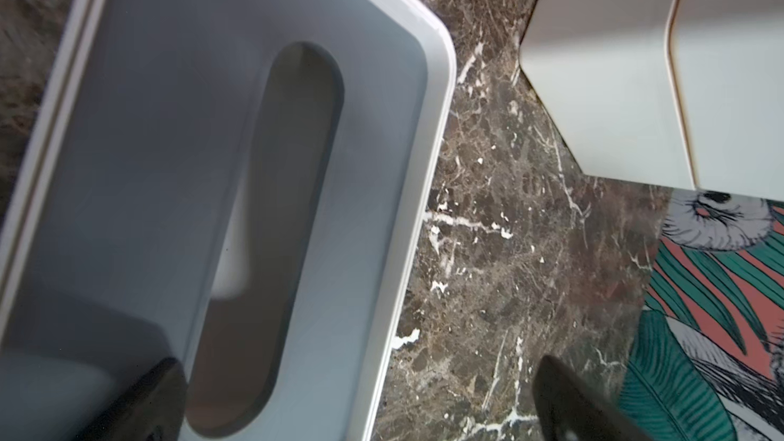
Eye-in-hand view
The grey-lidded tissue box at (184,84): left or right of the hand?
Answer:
left
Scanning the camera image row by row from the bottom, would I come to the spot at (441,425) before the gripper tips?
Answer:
yes
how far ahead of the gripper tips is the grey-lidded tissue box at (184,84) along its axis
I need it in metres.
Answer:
0.031 m
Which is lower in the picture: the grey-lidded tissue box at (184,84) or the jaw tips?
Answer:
the jaw tips
